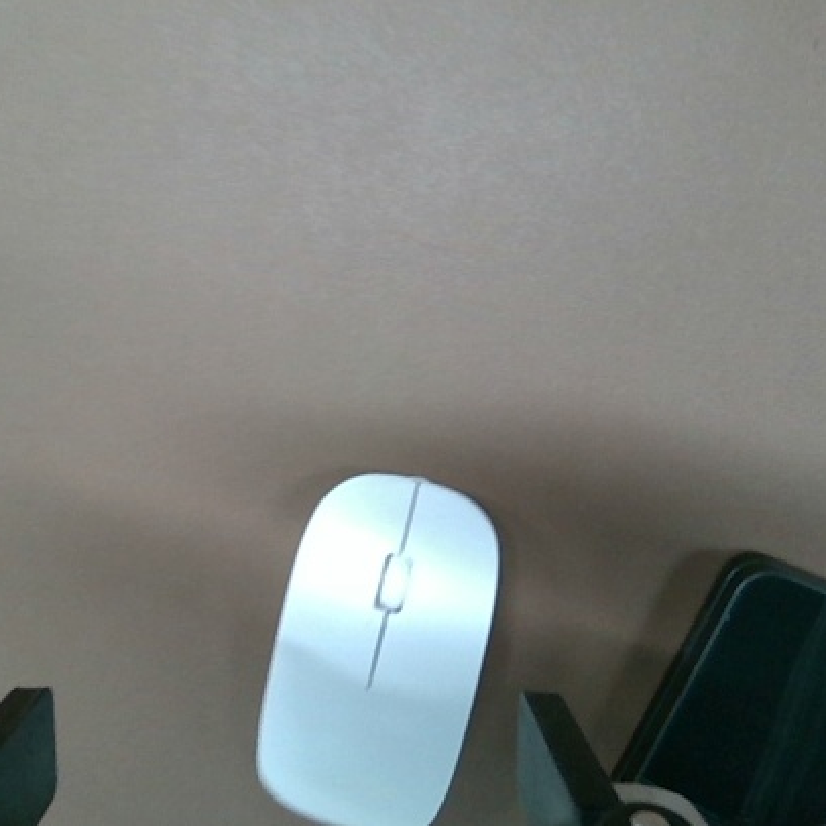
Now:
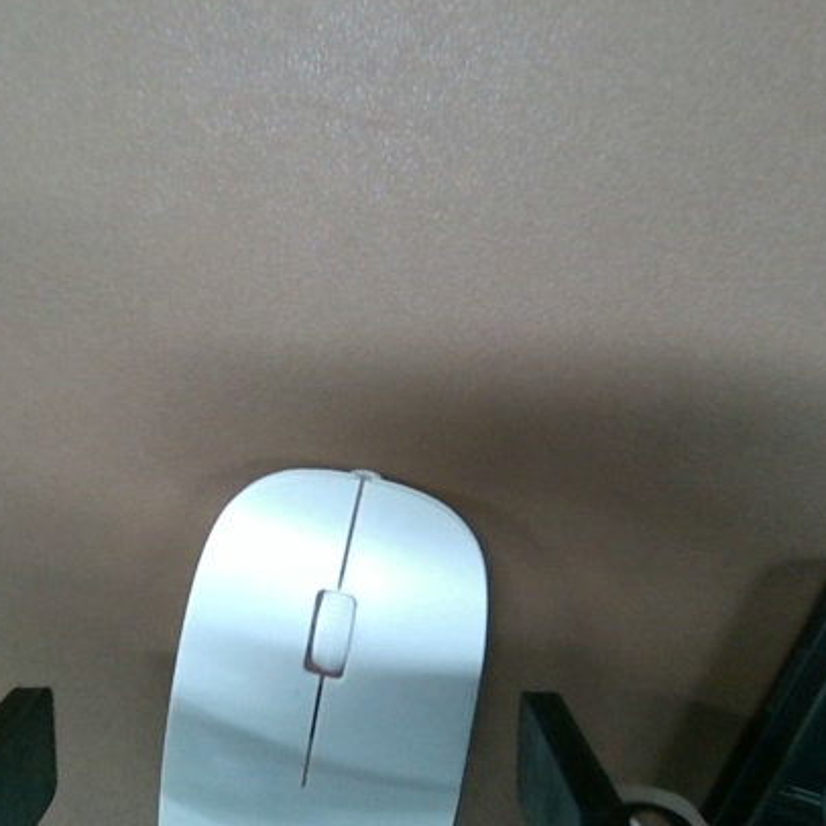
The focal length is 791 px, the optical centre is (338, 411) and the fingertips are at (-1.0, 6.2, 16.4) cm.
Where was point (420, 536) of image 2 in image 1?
[456, 521]
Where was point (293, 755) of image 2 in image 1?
[362, 668]
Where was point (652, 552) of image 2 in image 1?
[610, 541]
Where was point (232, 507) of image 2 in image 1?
[328, 498]
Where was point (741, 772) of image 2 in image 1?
[663, 695]
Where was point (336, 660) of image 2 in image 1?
[397, 601]
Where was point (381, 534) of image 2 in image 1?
[430, 518]
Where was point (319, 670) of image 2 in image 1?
[384, 608]
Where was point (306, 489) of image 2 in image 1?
[380, 487]
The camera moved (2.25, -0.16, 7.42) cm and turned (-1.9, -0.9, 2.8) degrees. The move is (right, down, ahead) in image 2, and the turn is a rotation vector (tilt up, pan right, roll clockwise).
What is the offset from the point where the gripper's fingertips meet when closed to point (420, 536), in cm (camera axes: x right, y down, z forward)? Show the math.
In image 1: (456, 521)
Lens distortion: small
With the camera's turn undone = (456, 521) rotated by (1.9, 0.9, -2.8) degrees = (473, 488)
Disparity in x = 473 − 420 = 53 px
Pixels from centre = 473 − 338 = 135 px
Depth = (focal length × move right − pixels from centre × move ahead) ÷ disparity = (791 × 2.25 − 135 × 7.42) ÷ 53 = (1779.75 − 1001.7) ÷ 53 = 778.05 ÷ 53 = 14.7 cm
Right of the camera = (x − centre x) × depth ÷ focal length = (420 − 338) × 14.7 ÷ 791 = 1.5 cm
Down from the camera = (y − centre y) × depth ÷ focal length = (536 − 411) × 14.7 ÷ 791 = 2.3 cm
Offset = (right, down, depth) − fingertips = (1.5, 2.3, 14.7) − (-1.0, 6.2, 16.4) = (2.5, -3.9, -1.7) cm
Between the fingers? no
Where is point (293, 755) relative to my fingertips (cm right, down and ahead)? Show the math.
In image 1: (362, 668)
Lens distortion: small
With the camera's turn undone = (362, 668) rotated by (1.9, 0.9, -2.8) degrees = (386, 638)
Disparity in y = 638 − 755 = -117 px
Pixels from centre = 638 − 411 = 227 px
Depth = (focal length × move down − pixels from centre × move ahead) ÷ disparity = (791 × (-0.16) − 227 × 7.42) ÷ (-117) = (-126.56 − 1684.34) ÷ (-117) = -1810.9 ÷ (-117) = 15.5 cm
Right of the camera = (x − centre x) × depth ÷ focal length = (293 − 338) × 15.5 ÷ 791 = -0.9 cm
Down from the camera = (y − centre y) × depth ÷ focal length = (755 − 411) × 15.5 ÷ 791 = 6.7 cm
Offset = (right, down, depth) − fingertips = (-0.9, 6.7, 15.5) − (-1.0, 6.2, 16.4) = (0.1, 0.5, -0.9) cm
Between the fingers? yes
